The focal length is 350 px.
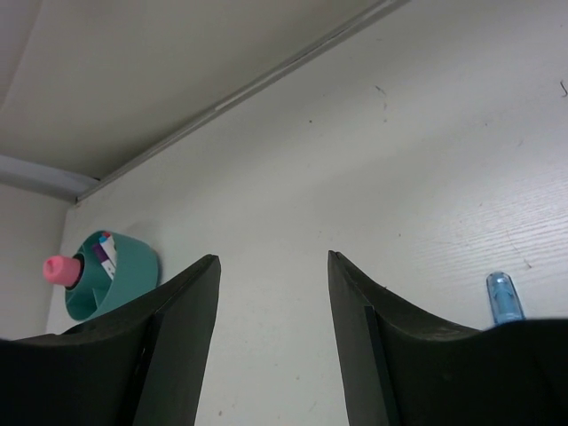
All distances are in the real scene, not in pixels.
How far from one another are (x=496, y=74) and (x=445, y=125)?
0.076m

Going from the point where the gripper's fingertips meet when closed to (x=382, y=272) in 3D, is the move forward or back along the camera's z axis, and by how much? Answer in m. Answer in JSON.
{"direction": "forward", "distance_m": 0.240}

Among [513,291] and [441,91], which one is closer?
[513,291]

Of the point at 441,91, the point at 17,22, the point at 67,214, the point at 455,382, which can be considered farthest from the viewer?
the point at 67,214

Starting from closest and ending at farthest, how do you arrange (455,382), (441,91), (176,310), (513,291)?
(455,382) < (176,310) < (513,291) < (441,91)

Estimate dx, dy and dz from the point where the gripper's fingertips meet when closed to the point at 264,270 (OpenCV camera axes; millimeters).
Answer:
(-24, 56, 333)

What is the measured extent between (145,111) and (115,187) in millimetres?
206

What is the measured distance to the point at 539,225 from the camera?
1.048 feet

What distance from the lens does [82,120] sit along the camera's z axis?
2.316ft

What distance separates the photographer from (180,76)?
61.1cm

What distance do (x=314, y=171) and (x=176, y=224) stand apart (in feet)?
0.932

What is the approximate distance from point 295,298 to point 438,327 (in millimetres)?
379

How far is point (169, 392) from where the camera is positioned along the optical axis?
0.084m

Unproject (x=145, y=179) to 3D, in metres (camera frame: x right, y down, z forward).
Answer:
(-0.292, -0.075, 0.730)

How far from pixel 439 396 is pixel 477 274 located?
332 millimetres

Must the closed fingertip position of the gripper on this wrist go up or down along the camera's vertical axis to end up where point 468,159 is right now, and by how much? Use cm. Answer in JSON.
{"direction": "up", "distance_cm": 7.9}

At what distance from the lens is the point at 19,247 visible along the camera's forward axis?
81.2cm

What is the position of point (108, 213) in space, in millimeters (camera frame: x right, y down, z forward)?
(-394, -4, 777)

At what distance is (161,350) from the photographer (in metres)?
0.079

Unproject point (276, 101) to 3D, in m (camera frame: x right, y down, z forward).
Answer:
(-0.015, -0.187, 0.575)

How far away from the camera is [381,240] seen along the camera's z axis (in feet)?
1.317

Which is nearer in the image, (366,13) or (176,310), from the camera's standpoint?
(176,310)

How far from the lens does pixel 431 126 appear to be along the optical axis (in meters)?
0.408

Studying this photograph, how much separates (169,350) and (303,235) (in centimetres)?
38.2

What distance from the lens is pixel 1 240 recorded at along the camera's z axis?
0.786 meters

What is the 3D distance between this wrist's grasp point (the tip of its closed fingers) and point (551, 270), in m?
0.286

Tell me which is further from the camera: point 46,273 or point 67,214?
point 67,214
